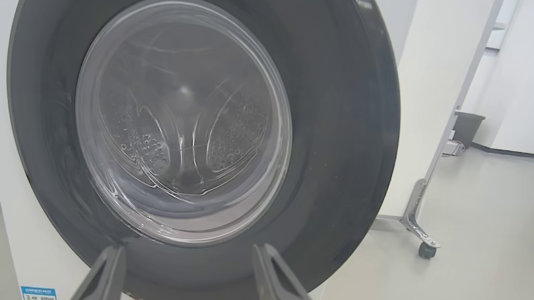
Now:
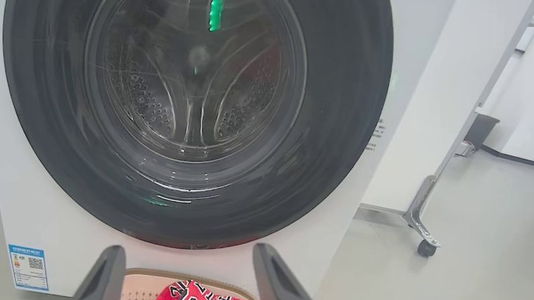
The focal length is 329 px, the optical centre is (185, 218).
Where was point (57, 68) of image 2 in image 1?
[56, 119]
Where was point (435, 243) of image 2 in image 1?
[434, 244]
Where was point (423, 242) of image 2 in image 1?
[423, 244]
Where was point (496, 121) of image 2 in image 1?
[481, 119]
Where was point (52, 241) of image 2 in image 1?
[61, 280]
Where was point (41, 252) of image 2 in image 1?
[52, 291]
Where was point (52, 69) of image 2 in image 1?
[52, 120]
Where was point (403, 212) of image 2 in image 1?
[399, 217]
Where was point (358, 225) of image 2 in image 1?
hidden
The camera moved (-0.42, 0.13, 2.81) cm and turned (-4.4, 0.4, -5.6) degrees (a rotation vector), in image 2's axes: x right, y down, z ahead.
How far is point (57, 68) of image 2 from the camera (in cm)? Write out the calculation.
Same point in image 1: (56, 119)
Lens distortion: small
With the camera's turn undone = (56, 119) rotated by (4.4, -0.4, 5.6) degrees = (62, 78)
Parallax in y = 78 - 68 = 10 px
Pixels from centre = 78 - 218 = -140 px
Depth = (focal length × move down - pixels from centre × move ahead) / parallax = (329 × 0.13 - (-140) × 2.81) / 10 = (42.77 - (-393.4)) / 10 = 436.17 / 10 = 43.6 cm
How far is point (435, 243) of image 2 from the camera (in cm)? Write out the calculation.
Same point in image 1: (434, 244)
Lens distortion: small
With the camera's turn undone = (434, 244) rotated by (4.4, -0.4, 5.6) degrees = (427, 242)
Parallax in x = 427 - 435 = -8 px, too small to triangulate
Depth ≈ 99.5 cm
